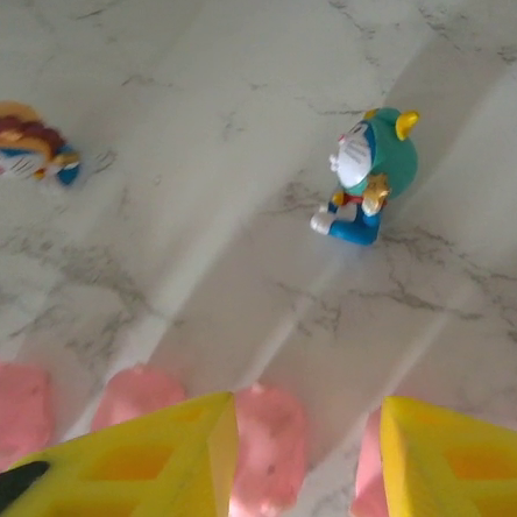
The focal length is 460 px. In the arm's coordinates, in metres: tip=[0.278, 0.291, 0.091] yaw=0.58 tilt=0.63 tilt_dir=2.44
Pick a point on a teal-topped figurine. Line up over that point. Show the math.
Teal-topped figurine: at (365, 179)
Spot straight below the gripper: (351, 375)
Gap right in the picture ~ 0.008 m
Gap up in the picture ~ 0.065 m
Picture right, in the arm's axes = (cos(yaw), sin(yaw)) = (cos(0.58), sin(0.58)) = (0.836, 0.548)
Picture up, in the arm's axes = (-sin(yaw), cos(yaw)) = (-0.548, 0.836)
Move = gap right * picture right + gap up * picture up = 0.008 * (0.836, 0.548) + 0.065 * (-0.548, 0.836) = (-0.029, 0.059) m
Target = tip + move = (0.278, 0.291) + (-0.029, 0.059) = (0.249, 0.350) m
Distance to move = sqrt((-0.029)**2 + 0.059**2) = 0.066 m
Already lined up (within 0.02 m)? 0.066 >= 0.02, so no
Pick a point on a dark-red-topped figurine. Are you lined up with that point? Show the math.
Dark-red-topped figurine: at (9, 144)
Spot straight below the gripper: (351, 375)
Gap right in the picture ~ -0.115 m
Gap up in the picture ~ 0.080 m
Picture right, in the arm's axes = (cos(yaw), sin(yaw)) = (cos(0.58), sin(0.58)) = (0.836, 0.548)
Picture up, in the arm's axes = (-sin(yaw), cos(yaw)) = (-0.548, 0.836)
Move = gap right * picture right + gap up * picture up = -0.115 * (0.836, 0.548) + 0.080 * (-0.548, 0.836) = (-0.140, 0.004) m
Target = tip + move = (0.278, 0.291) + (-0.140, 0.004) = (0.138, 0.295) m
Distance to move = sqrt((-0.140)**2 + 0.004**2) = 0.140 m
Lined up (within 0.02 m)? 0.140 >= 0.02, so no
